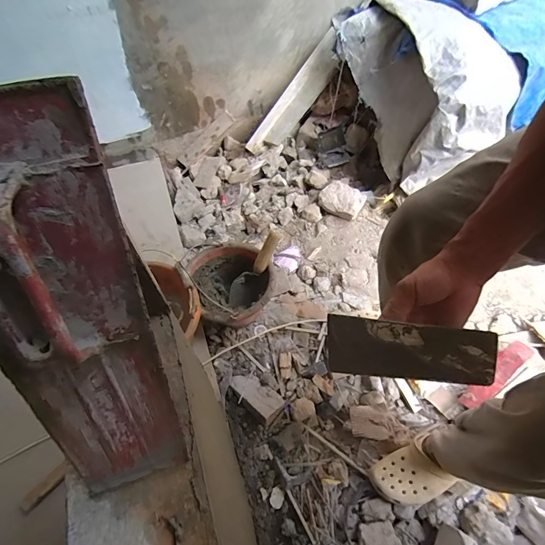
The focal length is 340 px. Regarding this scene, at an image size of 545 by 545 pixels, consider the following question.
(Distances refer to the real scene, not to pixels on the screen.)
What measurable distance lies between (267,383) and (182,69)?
103.7cm

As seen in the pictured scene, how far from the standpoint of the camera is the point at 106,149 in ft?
4.25

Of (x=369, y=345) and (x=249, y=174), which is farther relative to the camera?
(x=249, y=174)

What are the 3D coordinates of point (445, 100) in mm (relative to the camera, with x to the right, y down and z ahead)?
(430, -427, 925)

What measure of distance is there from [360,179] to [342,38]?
0.43 m

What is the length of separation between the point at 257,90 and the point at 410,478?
4.289 feet

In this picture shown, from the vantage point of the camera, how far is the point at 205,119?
1.34 metres

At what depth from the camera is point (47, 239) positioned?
190mm

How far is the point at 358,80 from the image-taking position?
3.689 ft

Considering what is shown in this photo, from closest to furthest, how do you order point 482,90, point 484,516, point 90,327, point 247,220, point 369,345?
1. point 90,327
2. point 369,345
3. point 484,516
4. point 482,90
5. point 247,220

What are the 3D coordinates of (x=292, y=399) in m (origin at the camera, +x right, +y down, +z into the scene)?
(0.054, 0.354, 0.927)

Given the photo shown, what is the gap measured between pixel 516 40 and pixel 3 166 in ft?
3.96

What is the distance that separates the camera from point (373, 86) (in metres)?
1.10

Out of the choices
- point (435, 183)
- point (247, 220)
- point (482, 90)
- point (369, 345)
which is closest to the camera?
point (369, 345)

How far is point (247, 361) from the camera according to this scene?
97.5cm

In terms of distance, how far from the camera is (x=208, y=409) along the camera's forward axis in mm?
822

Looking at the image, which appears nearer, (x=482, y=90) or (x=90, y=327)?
(x=90, y=327)

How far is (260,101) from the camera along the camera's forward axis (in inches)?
53.14

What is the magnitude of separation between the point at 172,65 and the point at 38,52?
0.38 m

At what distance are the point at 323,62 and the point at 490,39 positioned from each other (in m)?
0.51

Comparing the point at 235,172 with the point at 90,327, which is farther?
the point at 235,172

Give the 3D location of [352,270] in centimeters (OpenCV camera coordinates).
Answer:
(25.1, -0.1, 110.1)

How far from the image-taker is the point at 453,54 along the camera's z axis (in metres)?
0.92
